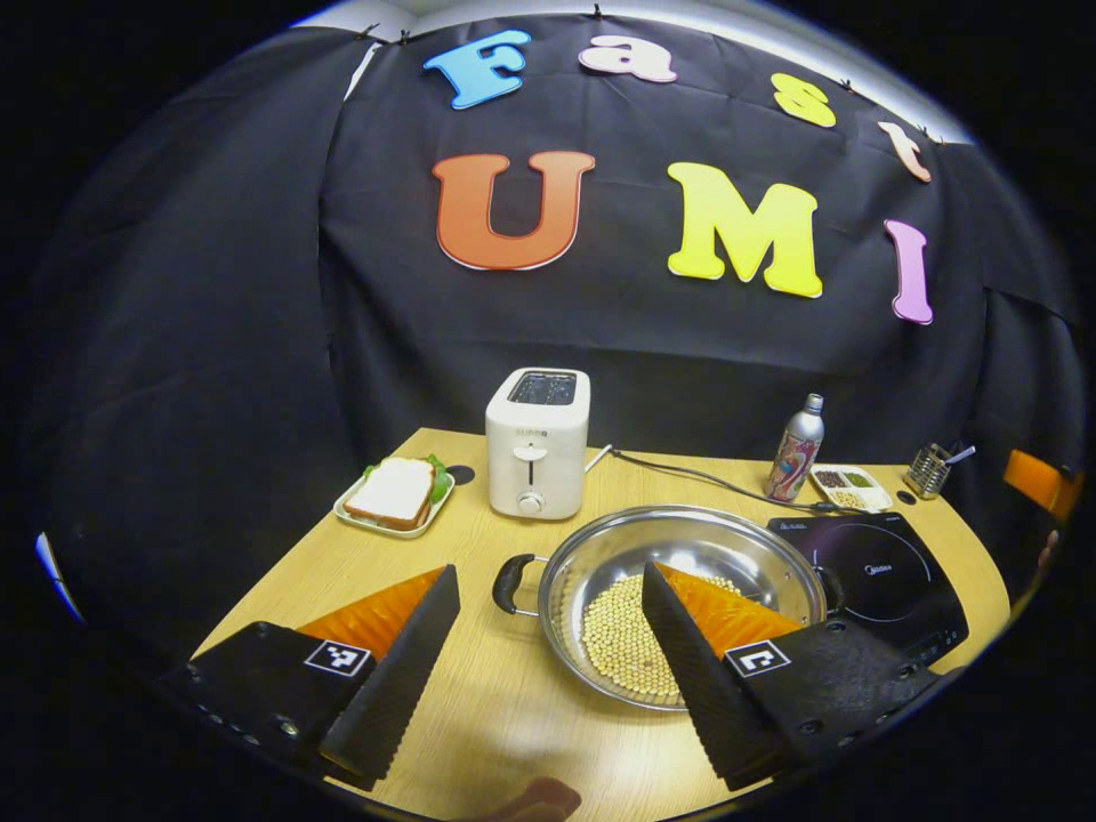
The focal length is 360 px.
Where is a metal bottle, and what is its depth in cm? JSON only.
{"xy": [798, 449], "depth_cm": 44.1}
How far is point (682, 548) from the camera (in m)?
0.352
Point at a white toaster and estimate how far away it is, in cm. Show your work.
Position in the image: (540, 401)
Endpoints: (486, 438), (585, 446)
Span in the image = √((585 - 486)² + (446 - 438)²) = 99 px
Actual span ≈ 11.0 cm
Depth = focal length · actual span / span in the image = 360 · 11.0 / 99 = 40.0 cm
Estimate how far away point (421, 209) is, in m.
0.570
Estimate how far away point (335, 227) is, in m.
0.569
